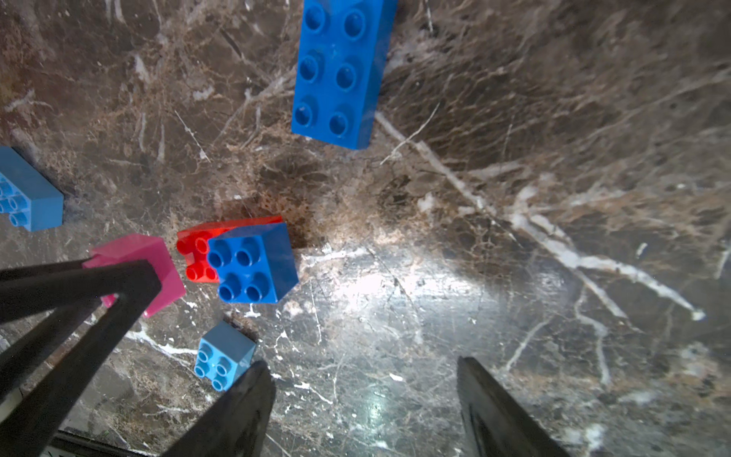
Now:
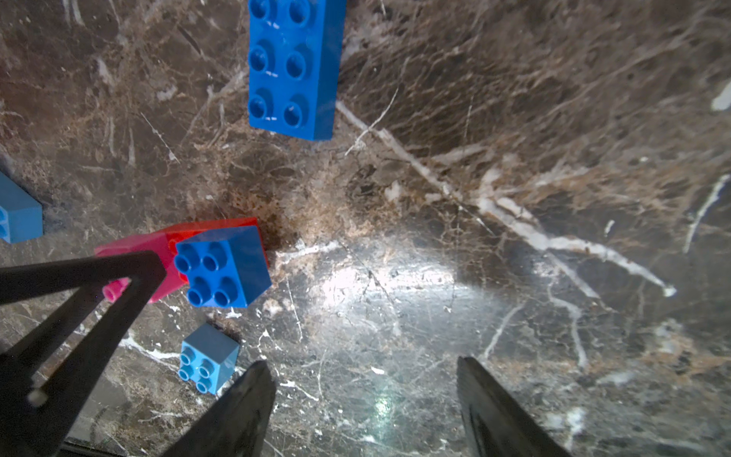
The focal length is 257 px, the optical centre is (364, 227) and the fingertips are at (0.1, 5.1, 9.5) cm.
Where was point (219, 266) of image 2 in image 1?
[253, 261]
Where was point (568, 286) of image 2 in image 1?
[596, 304]
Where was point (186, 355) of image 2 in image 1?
[204, 352]
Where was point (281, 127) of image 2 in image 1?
[326, 135]
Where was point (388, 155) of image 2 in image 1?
[424, 167]
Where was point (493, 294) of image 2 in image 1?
[520, 309]
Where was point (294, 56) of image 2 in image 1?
[345, 68]
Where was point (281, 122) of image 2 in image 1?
[326, 130]
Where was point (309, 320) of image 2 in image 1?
[330, 324]
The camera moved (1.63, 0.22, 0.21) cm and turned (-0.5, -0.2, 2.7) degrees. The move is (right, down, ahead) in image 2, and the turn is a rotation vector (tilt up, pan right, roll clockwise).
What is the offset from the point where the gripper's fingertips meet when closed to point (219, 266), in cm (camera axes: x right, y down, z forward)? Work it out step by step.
Same point in image 1: (253, 261)
Lens distortion: small
Corrected for the turn = (253, 261) rotated by (0.5, 0.2, -2.7) degrees = (256, 264)
Parallax in x = 256 - 219 = 37 px
Pixels from centre = 256 - 364 = -108 px
Depth = (focal length · move right - pixels from centre · move ahead) / parallax = (257 · 1.63 - (-108) · 0.21) / 37 = (418.91 - (-22.68)) / 37 = 441.59 / 37 = 11.9 cm
Right of the camera = (x - centre x) · depth / focal length = (219 - 364) · 11.9 / 257 = -6.7 cm
Down from the camera = (y - centre y) · depth / focal length = (266 - 227) · 11.9 / 257 = 1.8 cm
From the fingertips = (right, down, depth) - fingertips = (-6.7, 1.8, 11.9) - (0.1, 5.1, 9.5) = (-6.8, -3.3, 2.4) cm
Between the fingers? no
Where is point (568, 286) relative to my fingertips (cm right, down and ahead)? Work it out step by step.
Same point in image 1: (596, 304)
Lens distortion: small
Corrected for the turn = (596, 304) rotated by (0.5, 0.2, -2.7) degrees = (600, 291)
Parallax in x = 600 - 568 = 32 px
Pixels from centre = 600 - 364 = 236 px
Depth = (focal length · move right - pixels from centre · move ahead) / parallax = (257 · 1.63 - 236 · 0.21) / 32 = (418.91 - 49.56) / 32 = 369.35 / 32 = 11.5 cm
Right of the camera ≈ 9.2 cm
Down from the camera ≈ 2.5 cm
From the fingertips = (right, down, depth) - fingertips = (9.2, 2.5, 11.5) - (0.1, 5.1, 9.5) = (9.1, -2.6, 2.0) cm
Between the fingers? no
